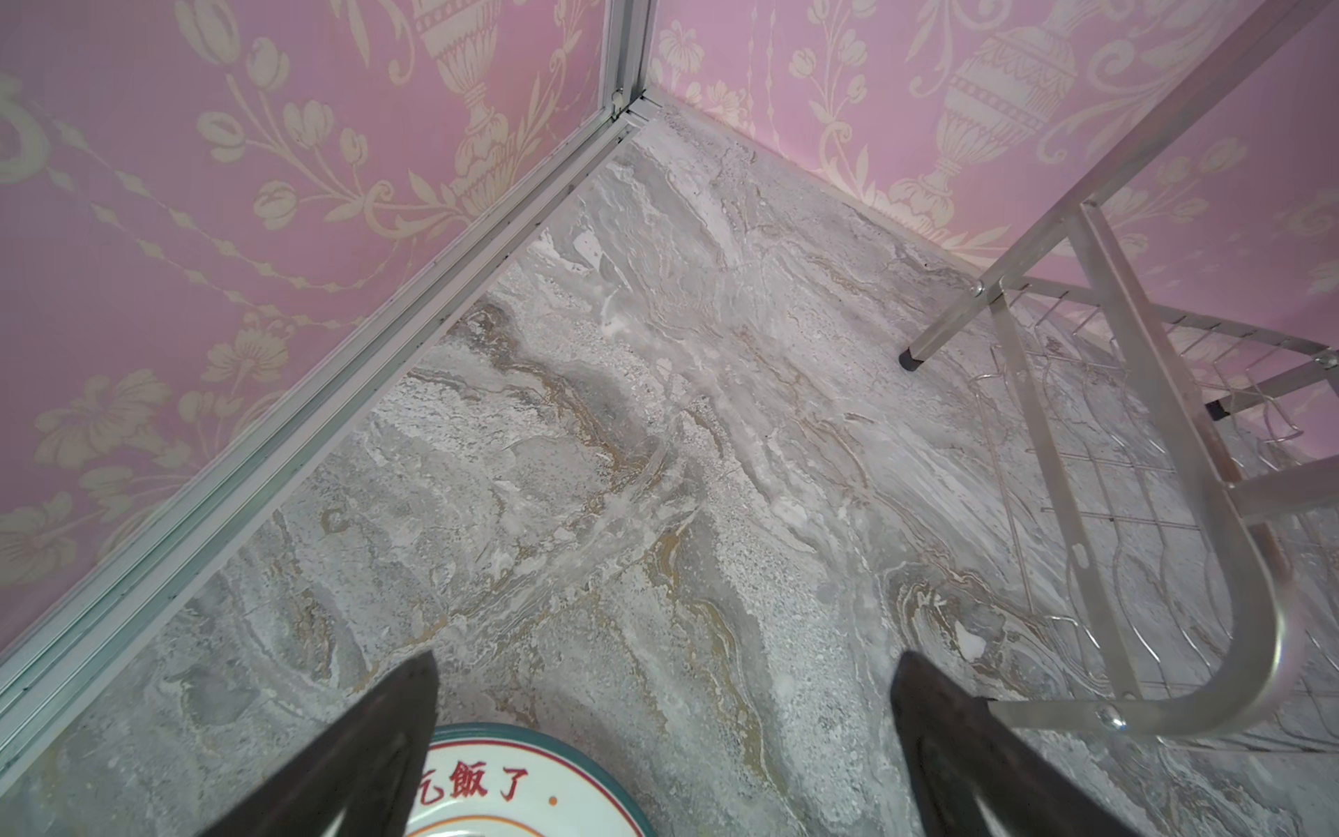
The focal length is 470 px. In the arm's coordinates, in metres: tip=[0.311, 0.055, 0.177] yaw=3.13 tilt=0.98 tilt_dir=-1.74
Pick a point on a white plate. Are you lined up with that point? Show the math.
White plate: pixel (509, 782)
Where the gripper would land, going straight down: (588, 683)
Error right in the picture ≈ -0.034 m
Error up in the picture ≈ -0.035 m
Picture right, in the arm's axes = (cos(yaw), sin(yaw)) = (cos(3.13), sin(3.13)) = (-1.000, 0.012)
Picture up, in the arm's axes = (-sin(yaw), cos(yaw)) = (-0.012, -1.000)
Move = error right × picture right + error up × picture up = -0.034 × (-1.000, 0.012) + (-0.035) × (-0.012, -1.000) = (0.034, 0.035) m
Goal = tip + move = (0.311, 0.055) + (0.034, 0.035) = (0.345, 0.090) m
Length of the move = √(0.034² + 0.035²) = 0.049 m
Lined up (within 0.02 m)? 0.049 ≥ 0.02, so no
